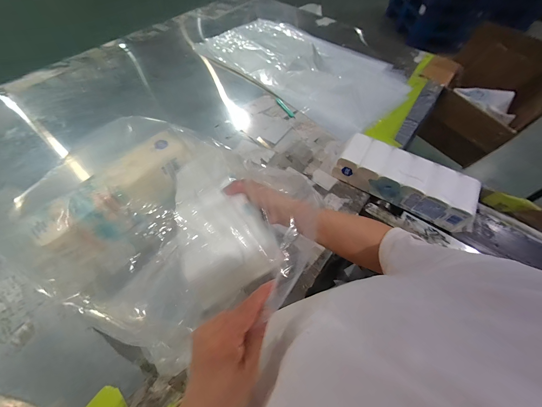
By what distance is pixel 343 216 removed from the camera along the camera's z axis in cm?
39.3

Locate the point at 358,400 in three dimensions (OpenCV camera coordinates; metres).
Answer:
(0.063, 0.141, 0.170)

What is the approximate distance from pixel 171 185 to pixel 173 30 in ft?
3.994

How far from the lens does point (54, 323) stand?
0.530m

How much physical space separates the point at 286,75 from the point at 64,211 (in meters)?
0.926

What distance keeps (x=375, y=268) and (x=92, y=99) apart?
3.799ft

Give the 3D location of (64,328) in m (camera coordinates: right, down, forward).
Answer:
(-0.460, 0.277, 0.527)

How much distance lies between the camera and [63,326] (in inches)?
20.81

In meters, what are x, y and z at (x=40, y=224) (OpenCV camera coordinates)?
(-0.491, 0.044, 0.504)

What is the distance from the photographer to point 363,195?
0.747 m

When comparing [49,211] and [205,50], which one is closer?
[49,211]

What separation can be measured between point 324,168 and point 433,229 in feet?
1.212

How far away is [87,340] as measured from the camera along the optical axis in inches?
20.62

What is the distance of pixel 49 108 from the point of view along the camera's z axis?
35.42 inches

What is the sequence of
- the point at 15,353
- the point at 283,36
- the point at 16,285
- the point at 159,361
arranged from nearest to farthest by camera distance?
the point at 159,361, the point at 15,353, the point at 16,285, the point at 283,36

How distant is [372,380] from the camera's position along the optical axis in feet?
0.576

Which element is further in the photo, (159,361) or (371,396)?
(159,361)

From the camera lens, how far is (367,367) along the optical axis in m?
0.185

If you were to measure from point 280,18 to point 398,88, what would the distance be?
87.9 centimetres

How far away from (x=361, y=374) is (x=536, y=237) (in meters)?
0.898

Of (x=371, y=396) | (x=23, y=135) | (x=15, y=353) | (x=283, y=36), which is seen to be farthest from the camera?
(x=283, y=36)

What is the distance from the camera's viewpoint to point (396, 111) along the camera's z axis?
0.962 metres
